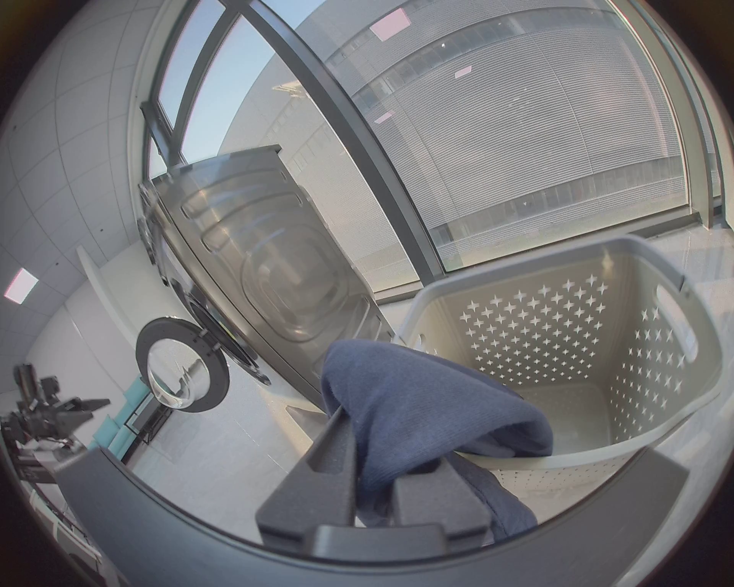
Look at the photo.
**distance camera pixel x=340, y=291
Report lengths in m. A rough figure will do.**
Its depth is about 0.57 m.

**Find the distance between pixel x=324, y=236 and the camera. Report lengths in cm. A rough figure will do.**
Maybe 57 cm.

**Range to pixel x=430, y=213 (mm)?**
826 mm from the camera.

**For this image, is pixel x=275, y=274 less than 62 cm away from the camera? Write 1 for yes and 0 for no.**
1

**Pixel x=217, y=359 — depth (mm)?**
The depth is 653 mm.

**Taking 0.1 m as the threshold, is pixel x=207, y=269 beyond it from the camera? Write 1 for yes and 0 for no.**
1

